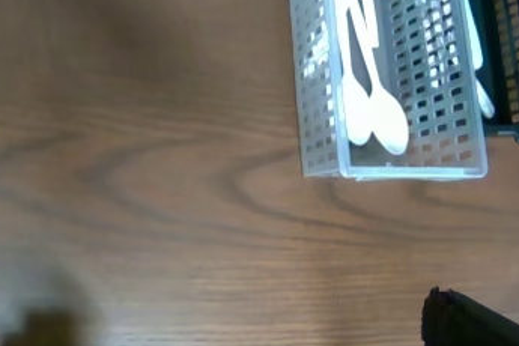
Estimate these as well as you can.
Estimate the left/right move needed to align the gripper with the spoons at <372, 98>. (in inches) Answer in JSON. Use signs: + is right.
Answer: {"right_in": 6.7}
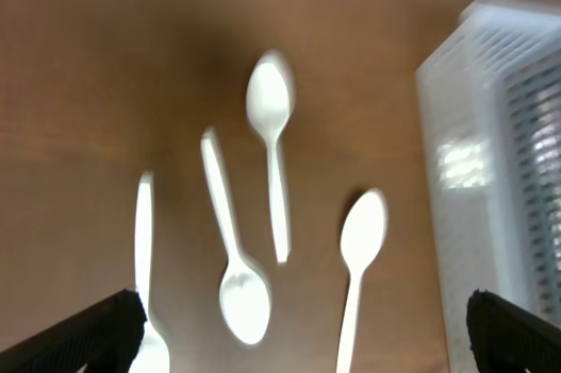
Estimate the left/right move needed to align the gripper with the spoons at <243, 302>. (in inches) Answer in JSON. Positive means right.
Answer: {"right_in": -1.8}
